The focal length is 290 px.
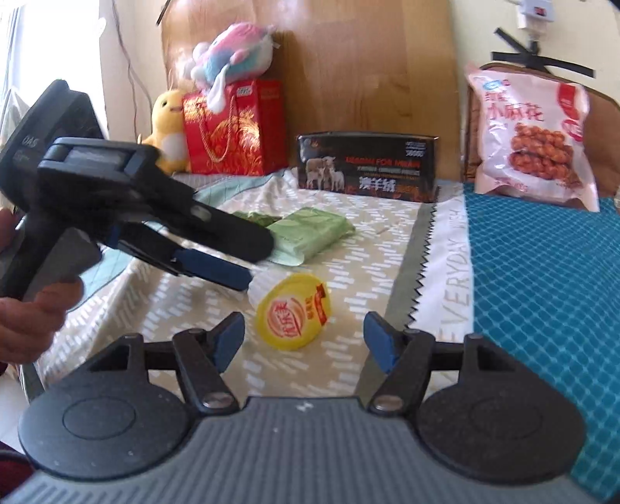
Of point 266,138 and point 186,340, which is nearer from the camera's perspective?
point 186,340

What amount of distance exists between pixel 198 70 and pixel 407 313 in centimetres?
57.7

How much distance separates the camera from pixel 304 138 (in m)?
0.393

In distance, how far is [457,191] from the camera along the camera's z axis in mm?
373

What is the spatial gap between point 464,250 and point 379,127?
36.7 cm

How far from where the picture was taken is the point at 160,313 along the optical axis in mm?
190

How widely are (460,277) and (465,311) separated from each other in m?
0.038

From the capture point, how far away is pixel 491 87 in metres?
0.328

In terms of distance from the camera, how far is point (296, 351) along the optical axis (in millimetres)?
153

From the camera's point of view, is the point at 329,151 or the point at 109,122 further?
the point at 109,122

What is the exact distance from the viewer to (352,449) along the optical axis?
1.66 inches

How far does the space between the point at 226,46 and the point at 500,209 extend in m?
0.517

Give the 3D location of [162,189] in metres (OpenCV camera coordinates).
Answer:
(-0.056, -0.024, 0.104)

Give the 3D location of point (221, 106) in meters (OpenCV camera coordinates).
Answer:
(-0.145, -0.257, 0.456)

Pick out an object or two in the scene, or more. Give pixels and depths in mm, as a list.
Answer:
- red gift bag (233,128): 523 mm
- pink snack bag (531,140): 284 mm
- teal mat (543,279): 171 mm
- black box (368,169): 363 mm
- beige patterned cloth (194,310): 191 mm
- yellow lid (295,316): 145 mm

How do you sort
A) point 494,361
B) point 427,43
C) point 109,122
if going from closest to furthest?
1. point 494,361
2. point 427,43
3. point 109,122

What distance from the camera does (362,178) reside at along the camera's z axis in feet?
1.222

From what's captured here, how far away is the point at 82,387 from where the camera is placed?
0.159 feet
